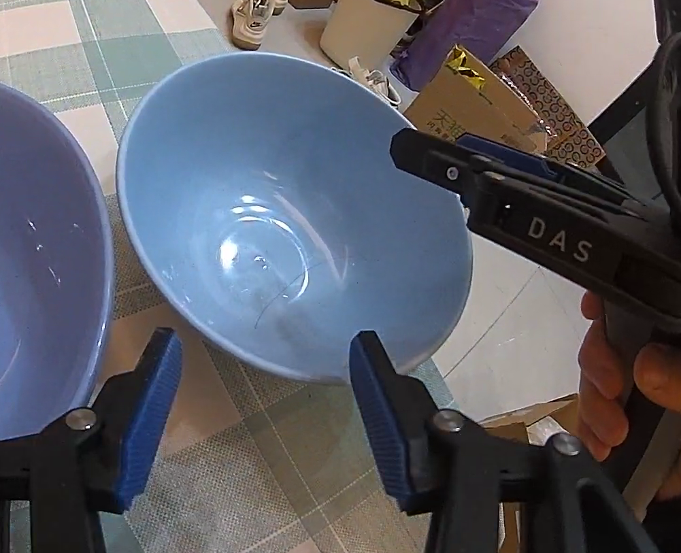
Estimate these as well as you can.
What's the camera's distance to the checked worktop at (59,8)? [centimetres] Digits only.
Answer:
28.9
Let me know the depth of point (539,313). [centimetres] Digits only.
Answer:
146.7
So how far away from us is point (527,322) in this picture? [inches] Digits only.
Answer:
55.2
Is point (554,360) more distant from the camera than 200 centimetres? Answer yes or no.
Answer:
no
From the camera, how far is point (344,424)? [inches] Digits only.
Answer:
10.1
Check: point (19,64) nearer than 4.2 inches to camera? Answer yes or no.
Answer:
no
